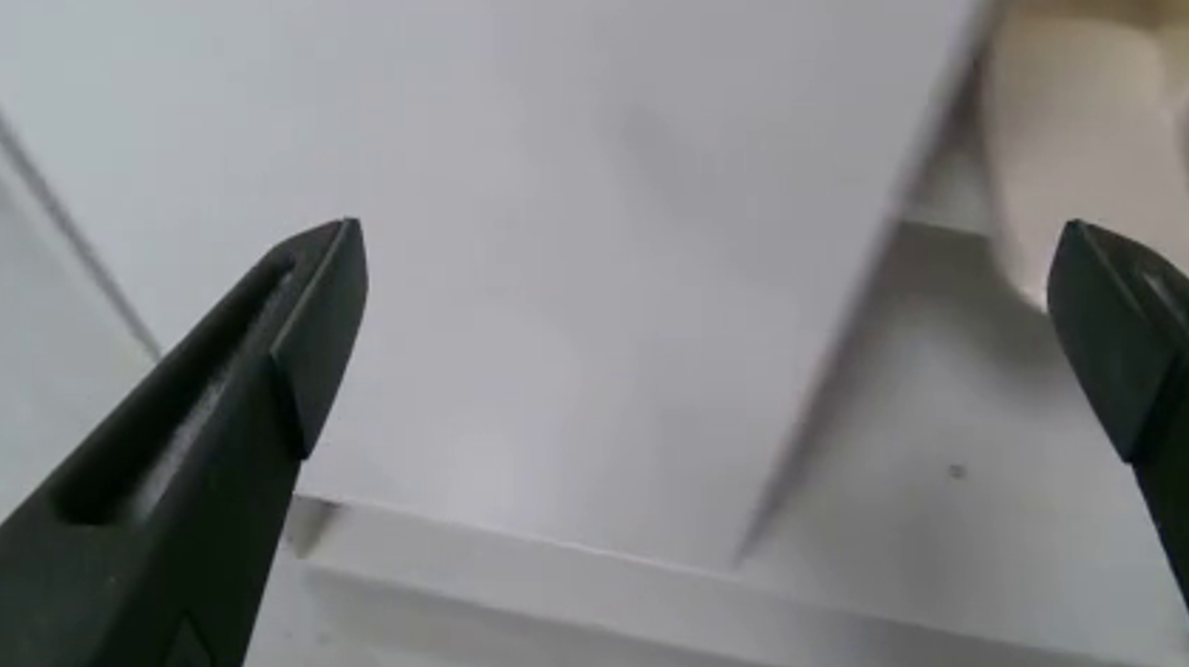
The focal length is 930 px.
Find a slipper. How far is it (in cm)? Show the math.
Pixel: (1113, 18)
Edges: (983, 126), (1181, 138)
Span in the image = √((1181 - 983)² + (138 - 126)²) = 198 px
Actual span ≈ 7.9 cm
Depth = focal length · actual span / span in the image = 930 · 7.9 / 198 = 37.1 cm
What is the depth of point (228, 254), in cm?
27.1
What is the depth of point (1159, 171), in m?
0.36
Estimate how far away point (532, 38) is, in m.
0.20
